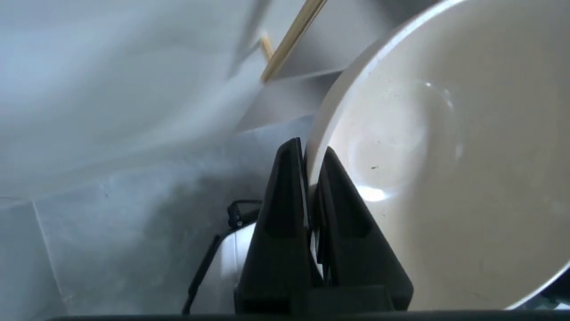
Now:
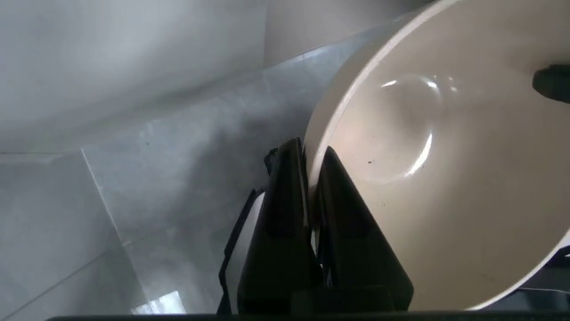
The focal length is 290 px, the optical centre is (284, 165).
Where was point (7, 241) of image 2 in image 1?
out of view
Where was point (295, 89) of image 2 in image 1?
[246, 155]
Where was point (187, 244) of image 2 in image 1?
[135, 296]
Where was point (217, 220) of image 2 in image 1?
[169, 271]
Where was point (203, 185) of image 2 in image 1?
[158, 235]
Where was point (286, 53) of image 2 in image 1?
[247, 128]
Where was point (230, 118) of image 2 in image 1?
[189, 175]
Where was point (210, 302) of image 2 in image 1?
out of view
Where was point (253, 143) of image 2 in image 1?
[208, 198]
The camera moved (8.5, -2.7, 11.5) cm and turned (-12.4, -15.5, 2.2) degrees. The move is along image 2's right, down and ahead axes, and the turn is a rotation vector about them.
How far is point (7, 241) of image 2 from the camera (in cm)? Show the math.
Match in image 1: out of view, so can't triangulate
Depth by eye ≈ 40.8 cm
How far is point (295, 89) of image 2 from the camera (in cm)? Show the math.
Match in image 1: (246, 155)
Lens distortion: small
Corrected for the turn = (246, 155) rotated by (12.4, 15.5, -2.2) degrees = (324, 90)
Parallax in x = 324 - 295 = 29 px
Pixels from centre = 324 - 284 = 40 px
Depth = (focal length * move right - pixels from centre * move ahead) / parallax = (290 * 8.5 - 40 * 11.5) / 29 = (2465 - 460) / 29 = 2005 / 29 = 69.1 cm
